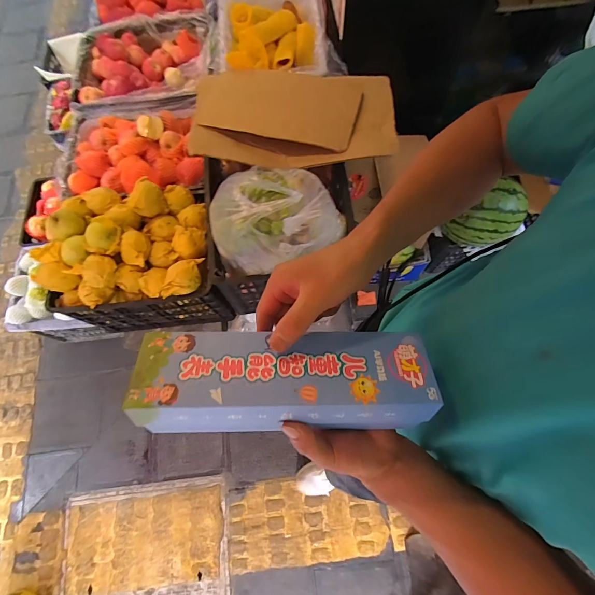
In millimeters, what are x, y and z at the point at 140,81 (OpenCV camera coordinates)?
(-564, -777, 1220)

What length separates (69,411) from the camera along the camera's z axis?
1.479 metres

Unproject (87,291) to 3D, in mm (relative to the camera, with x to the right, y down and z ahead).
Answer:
(-563, -17, 908)

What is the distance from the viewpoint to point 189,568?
127.4 cm

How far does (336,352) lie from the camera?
30.4 cm

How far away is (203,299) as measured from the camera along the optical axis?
3.221ft

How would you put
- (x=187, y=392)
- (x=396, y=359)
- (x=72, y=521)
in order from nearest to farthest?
(x=187, y=392)
(x=396, y=359)
(x=72, y=521)

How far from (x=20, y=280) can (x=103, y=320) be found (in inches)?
23.02

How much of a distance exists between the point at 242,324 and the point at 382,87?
2.847 ft

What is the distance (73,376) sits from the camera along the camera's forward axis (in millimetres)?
1517

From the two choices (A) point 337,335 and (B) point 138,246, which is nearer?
(A) point 337,335

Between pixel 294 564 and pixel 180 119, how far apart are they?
1.674 m

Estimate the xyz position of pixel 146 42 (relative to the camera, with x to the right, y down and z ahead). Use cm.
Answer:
(-59.0, -99.8, 132.8)

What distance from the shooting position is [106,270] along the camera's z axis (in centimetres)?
88.9

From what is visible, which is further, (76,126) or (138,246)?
(76,126)

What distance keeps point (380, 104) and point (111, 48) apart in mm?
1104

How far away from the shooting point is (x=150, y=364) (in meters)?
0.287

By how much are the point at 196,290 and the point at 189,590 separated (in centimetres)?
116.6

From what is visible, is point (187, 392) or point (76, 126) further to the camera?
point (76, 126)

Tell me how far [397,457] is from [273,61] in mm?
1096

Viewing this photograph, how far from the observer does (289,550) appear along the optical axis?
1290mm

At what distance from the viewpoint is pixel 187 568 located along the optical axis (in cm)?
127.3

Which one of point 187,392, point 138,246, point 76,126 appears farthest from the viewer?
point 76,126
